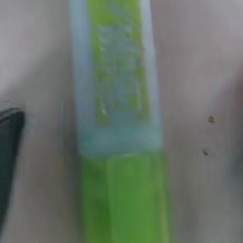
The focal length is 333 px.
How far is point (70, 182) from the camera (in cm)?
9.7
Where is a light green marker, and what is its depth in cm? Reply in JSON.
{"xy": [117, 88], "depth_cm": 9.4}
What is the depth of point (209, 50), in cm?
11.3
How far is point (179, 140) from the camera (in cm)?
10.5
